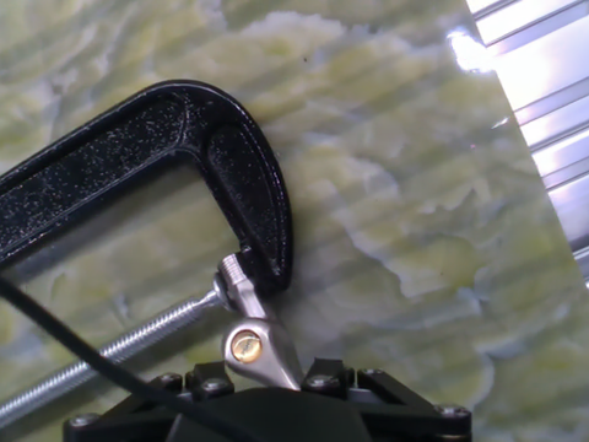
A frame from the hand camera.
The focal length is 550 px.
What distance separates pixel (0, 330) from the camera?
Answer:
Maybe 0.346 metres.
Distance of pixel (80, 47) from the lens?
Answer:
It's about 0.322 metres away.
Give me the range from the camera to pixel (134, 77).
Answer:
0.322 metres, roughly.
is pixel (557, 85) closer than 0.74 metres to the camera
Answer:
yes
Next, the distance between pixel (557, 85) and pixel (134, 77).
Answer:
Approximately 0.238 metres.
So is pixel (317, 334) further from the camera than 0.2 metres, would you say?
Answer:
yes
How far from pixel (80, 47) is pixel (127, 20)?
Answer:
My estimate is 0.032 metres.
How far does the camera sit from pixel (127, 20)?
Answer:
Somewhere near 0.319 metres.
